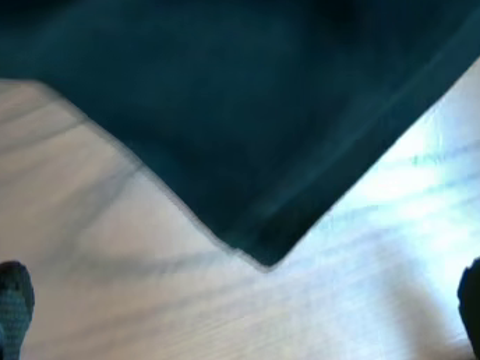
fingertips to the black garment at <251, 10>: 2.8 in
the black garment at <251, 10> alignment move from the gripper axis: right by 0.1 in, up by 1.8 in
